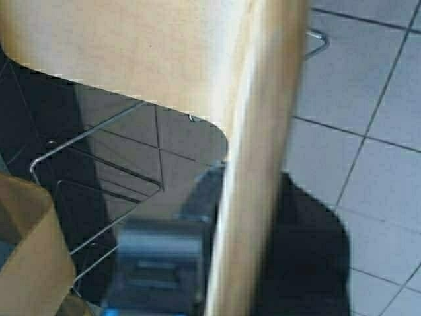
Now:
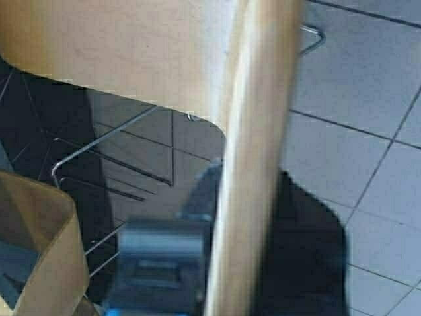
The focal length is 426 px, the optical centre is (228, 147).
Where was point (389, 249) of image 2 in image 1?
[372, 247]
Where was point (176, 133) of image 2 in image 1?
[159, 133]
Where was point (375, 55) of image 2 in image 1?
[344, 52]
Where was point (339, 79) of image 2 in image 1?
[311, 76]
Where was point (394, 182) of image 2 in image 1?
[373, 179]
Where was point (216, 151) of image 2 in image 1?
[200, 151]
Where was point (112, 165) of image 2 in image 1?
[100, 165]
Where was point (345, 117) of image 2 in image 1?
[320, 114]
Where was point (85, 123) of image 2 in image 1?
[73, 124]
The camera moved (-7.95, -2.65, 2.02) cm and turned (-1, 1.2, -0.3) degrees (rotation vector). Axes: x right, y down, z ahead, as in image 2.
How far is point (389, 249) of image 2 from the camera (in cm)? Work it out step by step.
Match in image 1: (372, 247)
Lens distortion: small
Corrected for the turn = (372, 247) rotated by (1, -1.2, 0.3) degrees = (361, 239)
Disparity in x = 361 - 389 = -28 px
Pixels from centre = 361 - 228 = 133 px
Depth = (focal length * move right - pixels from centre * move ahead) / disparity = (426 * (-7.95) - 133 * 2.02) / (-28) = (-3386.7 - 268.66) / (-28) = -3655.36 / (-28) = 130.5 cm
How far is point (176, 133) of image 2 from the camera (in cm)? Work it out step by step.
Match in image 1: (159, 133)
Lens distortion: small
Corrected for the turn = (159, 133) rotated by (1, -1.2, 0.3) degrees = (150, 125)
Disparity in x = 150 - 176 = -26 px
Pixels from centre = 150 - 228 = -78 px
Depth = (focal length * move right - pixels from centre * move ahead) / disparity = (426 * (-7.95) - (-78) * 2.02) / (-26) = (-3386.7 - (-157.56)) / (-26) = -3229.14 / (-26) = 124.2 cm
